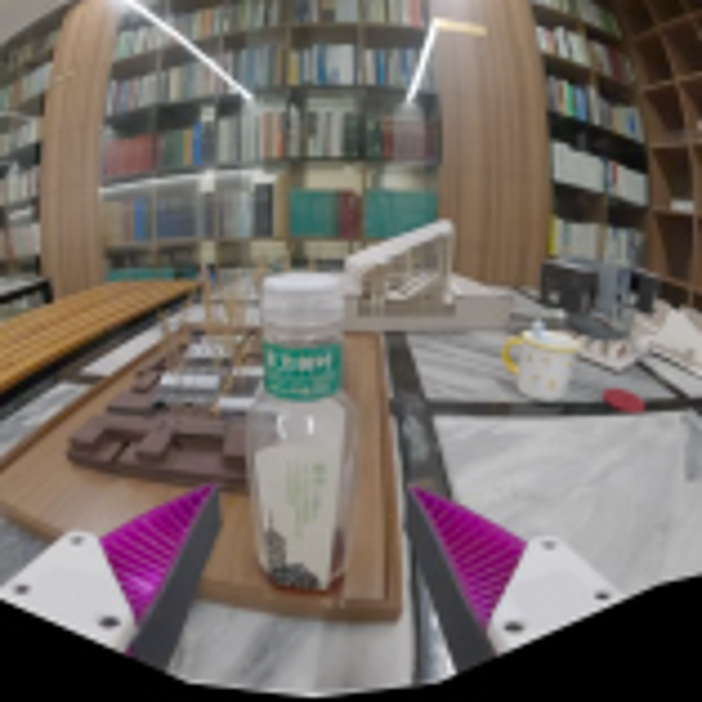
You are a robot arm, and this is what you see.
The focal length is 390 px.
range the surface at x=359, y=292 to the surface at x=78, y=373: 606 mm
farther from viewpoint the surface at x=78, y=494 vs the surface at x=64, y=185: The surface at x=64, y=185
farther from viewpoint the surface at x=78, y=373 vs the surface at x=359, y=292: The surface at x=359, y=292
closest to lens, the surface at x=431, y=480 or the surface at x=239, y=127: The surface at x=431, y=480
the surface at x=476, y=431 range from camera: 476 mm
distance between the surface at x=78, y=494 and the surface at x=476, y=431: 462 mm
